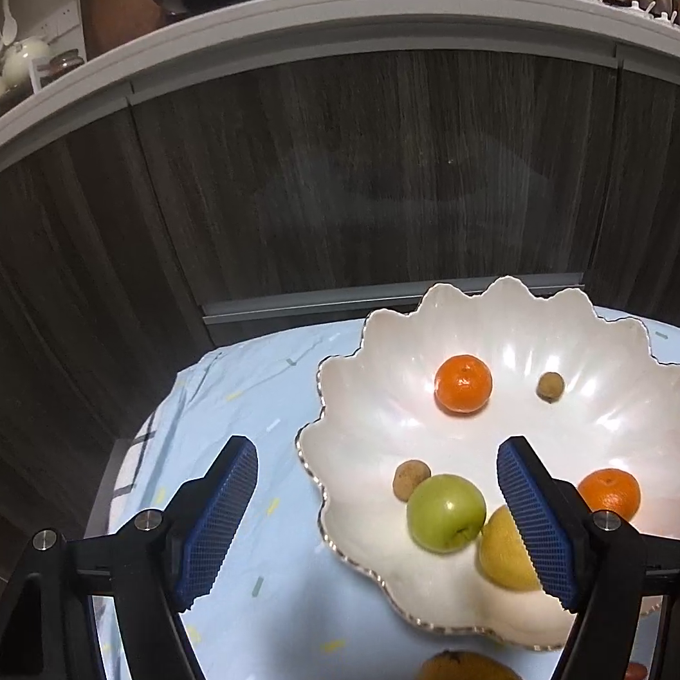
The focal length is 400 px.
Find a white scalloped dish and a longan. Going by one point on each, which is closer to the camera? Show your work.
White scalloped dish: pixel (510, 312), depth ~ 32.3 cm
Longan: pixel (411, 478), depth ~ 24.0 cm
Compare the depths: 24.0 < 32.3
Closer to the camera: longan
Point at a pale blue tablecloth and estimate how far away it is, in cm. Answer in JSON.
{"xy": [266, 518], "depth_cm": 25.0}
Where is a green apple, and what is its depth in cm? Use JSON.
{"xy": [446, 511], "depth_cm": 20.4}
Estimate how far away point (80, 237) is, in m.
0.441
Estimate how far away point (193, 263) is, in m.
0.490
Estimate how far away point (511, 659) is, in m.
0.166
